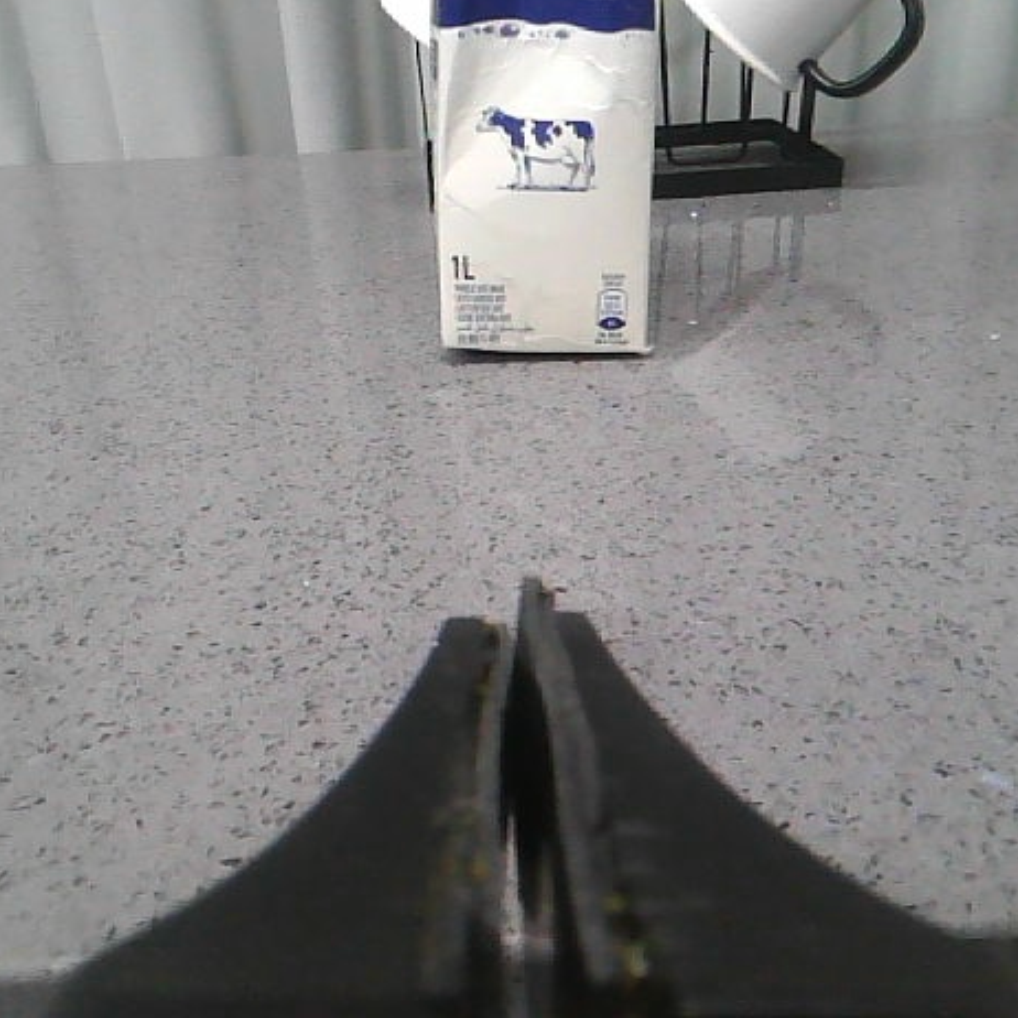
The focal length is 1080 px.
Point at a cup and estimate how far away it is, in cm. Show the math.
Position in the image: (778, 14)
Opposite edges: (710, 29), (922, 29)
Size in pixels = 922 − 710 = 212 px
True size ≈ 10.1 cm
Distance from the camera = focal length × true size / size in pixels = 1080 × 10.1 / 212 = 51.5 cm
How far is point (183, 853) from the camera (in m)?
0.19
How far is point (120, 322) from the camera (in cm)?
45.0
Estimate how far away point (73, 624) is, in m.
0.26
